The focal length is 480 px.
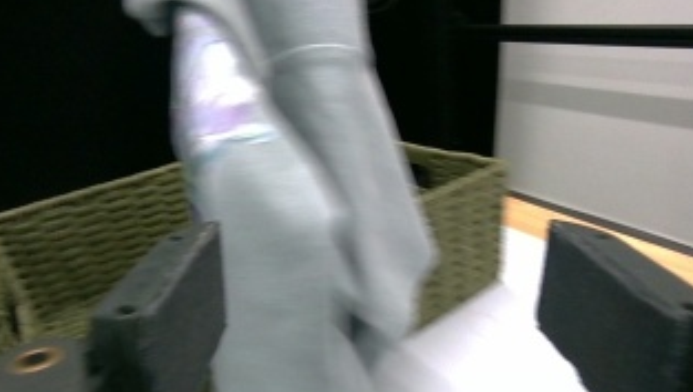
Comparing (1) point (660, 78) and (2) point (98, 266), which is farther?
(1) point (660, 78)

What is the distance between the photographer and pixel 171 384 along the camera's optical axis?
7.5cm

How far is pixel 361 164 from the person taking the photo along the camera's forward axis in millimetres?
223

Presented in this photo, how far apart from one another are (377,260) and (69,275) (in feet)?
1.246

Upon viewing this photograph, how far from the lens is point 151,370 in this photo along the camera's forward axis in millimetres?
69

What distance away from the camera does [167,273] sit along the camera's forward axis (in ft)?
0.260

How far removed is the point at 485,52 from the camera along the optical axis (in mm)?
1446

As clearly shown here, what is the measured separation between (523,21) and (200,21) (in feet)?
4.981

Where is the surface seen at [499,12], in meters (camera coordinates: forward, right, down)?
(1.390, 0.432, -0.519)

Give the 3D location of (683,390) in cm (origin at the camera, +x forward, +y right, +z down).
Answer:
(7.1, 5.0, 2.9)

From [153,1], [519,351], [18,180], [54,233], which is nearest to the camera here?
[153,1]

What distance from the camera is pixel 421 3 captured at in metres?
1.472

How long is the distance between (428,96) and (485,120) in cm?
19.8

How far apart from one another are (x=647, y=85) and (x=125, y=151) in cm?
135.6

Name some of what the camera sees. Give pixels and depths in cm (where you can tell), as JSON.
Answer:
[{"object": "garment", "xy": [295, 231]}, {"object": "basket", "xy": [96, 231], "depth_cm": 46.9}]

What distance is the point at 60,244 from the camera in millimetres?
455

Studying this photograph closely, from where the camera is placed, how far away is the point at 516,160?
174.8 cm

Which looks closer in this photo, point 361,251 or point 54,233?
point 361,251
